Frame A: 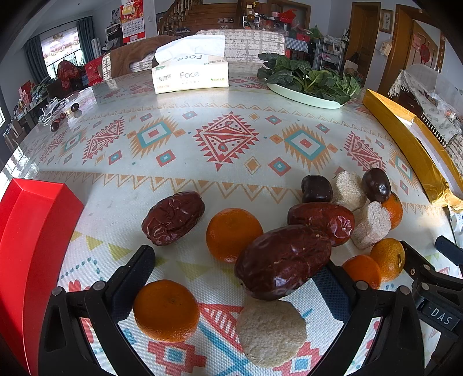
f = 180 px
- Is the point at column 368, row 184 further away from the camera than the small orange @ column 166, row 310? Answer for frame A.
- Yes.
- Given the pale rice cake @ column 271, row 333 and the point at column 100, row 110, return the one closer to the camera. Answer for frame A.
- The pale rice cake @ column 271, row 333.
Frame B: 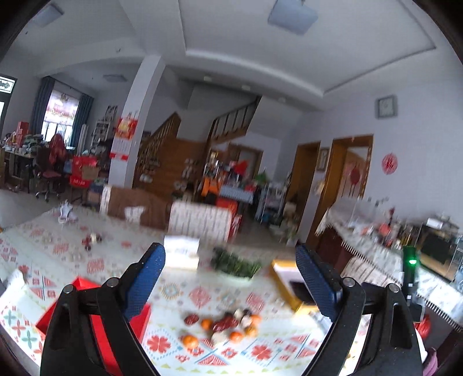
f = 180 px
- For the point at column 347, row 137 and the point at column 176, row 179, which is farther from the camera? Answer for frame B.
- The point at column 176, row 179.
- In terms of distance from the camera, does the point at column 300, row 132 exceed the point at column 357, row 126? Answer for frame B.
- Yes.
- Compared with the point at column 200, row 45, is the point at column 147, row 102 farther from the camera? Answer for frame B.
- Yes.
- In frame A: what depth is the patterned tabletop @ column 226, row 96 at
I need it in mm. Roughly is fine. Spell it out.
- Two hundred sixty millimetres.
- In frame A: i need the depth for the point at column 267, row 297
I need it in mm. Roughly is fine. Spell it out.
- Sixty-eight millimetres.
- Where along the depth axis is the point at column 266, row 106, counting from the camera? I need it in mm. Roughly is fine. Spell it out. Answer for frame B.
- Four thousand one hundred forty-seven millimetres.
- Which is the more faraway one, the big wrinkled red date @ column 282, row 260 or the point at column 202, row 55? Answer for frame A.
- The point at column 202, row 55.
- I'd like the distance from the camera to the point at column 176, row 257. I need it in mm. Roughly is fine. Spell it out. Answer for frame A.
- One hundred twelve millimetres.
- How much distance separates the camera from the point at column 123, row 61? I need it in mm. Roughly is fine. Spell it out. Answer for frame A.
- Five hundred fifty-two millimetres.
